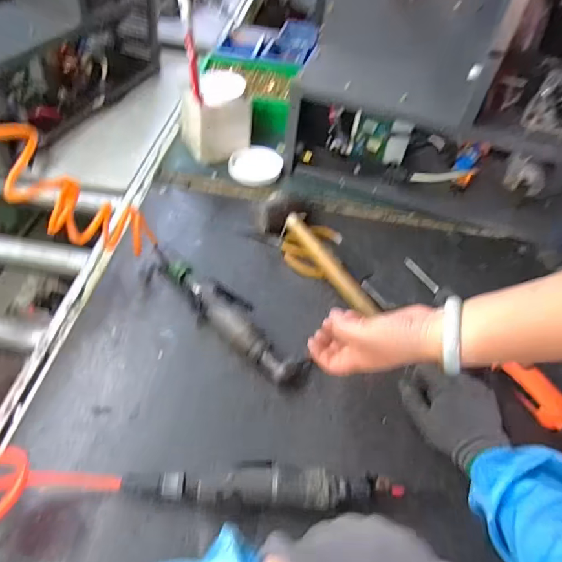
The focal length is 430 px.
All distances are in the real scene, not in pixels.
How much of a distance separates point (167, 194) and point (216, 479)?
0.518 m

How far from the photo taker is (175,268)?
2.076ft

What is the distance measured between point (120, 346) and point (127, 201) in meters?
0.309

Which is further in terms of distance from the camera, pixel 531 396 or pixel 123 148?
pixel 123 148

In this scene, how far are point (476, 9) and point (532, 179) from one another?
30.3cm

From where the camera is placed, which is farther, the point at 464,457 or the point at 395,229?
the point at 395,229

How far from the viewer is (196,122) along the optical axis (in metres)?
0.783

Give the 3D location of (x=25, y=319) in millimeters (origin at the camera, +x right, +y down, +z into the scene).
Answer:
(-539, 82, 908)

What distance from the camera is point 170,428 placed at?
51.0cm

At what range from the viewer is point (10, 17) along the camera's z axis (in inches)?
29.04

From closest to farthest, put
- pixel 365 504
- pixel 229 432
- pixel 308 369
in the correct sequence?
1. pixel 365 504
2. pixel 229 432
3. pixel 308 369

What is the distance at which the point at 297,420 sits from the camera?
52.7cm

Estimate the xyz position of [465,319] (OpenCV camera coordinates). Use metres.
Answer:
(0.168, 0.035, 0.397)

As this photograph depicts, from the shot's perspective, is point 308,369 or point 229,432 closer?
point 229,432

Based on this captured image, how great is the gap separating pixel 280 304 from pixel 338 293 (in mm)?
88

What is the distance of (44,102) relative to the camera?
33.82 inches

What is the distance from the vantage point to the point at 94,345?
22.34 inches

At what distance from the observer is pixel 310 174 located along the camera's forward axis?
82.3cm

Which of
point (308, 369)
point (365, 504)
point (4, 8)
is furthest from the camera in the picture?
point (4, 8)

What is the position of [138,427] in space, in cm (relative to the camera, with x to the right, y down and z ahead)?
(-16.8, 17.2, 50.5)

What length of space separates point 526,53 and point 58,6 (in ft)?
2.665

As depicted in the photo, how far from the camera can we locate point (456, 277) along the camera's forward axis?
2.308 feet

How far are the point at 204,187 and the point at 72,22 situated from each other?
16.18 inches
